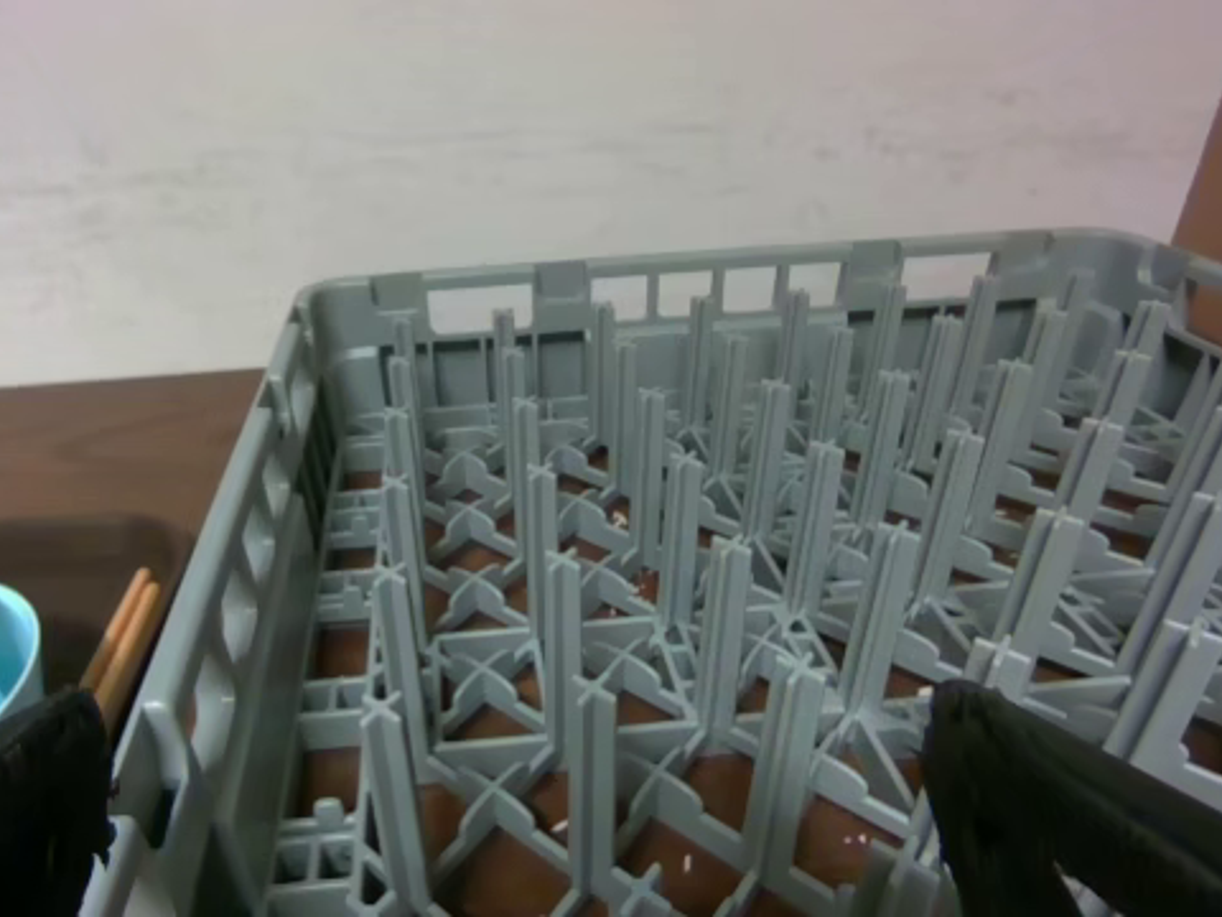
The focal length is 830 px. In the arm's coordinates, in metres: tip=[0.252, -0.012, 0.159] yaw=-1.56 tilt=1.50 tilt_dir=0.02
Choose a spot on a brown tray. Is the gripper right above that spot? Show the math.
Brown tray: at (67, 559)
Going straight down, the gripper lands: below the picture
Offset right in the picture ≈ -0.232 m
Offset up in the picture ≈ 0.270 m
Picture right, in the arm's axes = (cos(yaw), sin(yaw)) = (cos(-1.56), sin(-1.56)) = (0.011, -1.000)
Picture up, in the arm's axes = (-sin(yaw), cos(yaw)) = (1.000, 0.011)
Move = offset right · picture right + offset up · picture up = -0.232 · (0.011, -1.000) + 0.270 · (1.000, 0.011) = (0.267, 0.235) m
Target = tip + move = (0.252, -0.012) + (0.267, 0.235) = (0.519, 0.223) m
Length of the move = √(0.267² + 0.235²) = 0.356 m
Lined up (within 0.02 m)? 0.356 ≥ 0.02, so no
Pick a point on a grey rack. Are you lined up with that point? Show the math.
Grey rack: at (737, 574)
Going straight down, the gripper lands: below the picture
Offset right in the picture ≈ 0.067 m
Offset up in the picture ≈ 0.145 m
Picture right, in the arm's axes = (cos(yaw), sin(yaw)) = (cos(-1.56), sin(-1.56)) = (0.011, -1.000)
Picture up, in the arm's axes = (-sin(yaw), cos(yaw)) = (1.000, 0.011)
Move = offset right · picture right + offset up · picture up = 0.067 · (0.011, -1.000) + 0.145 · (1.000, 0.011) = (0.146, -0.065) m
Target = tip + move = (0.252, -0.012) + (0.146, -0.065) = (0.398, -0.077) m
Length of the move = √(0.146² + (-0.065)²) = 0.160 m
Lined up (within 0.02 m)? 0.160 ≥ 0.02, so no
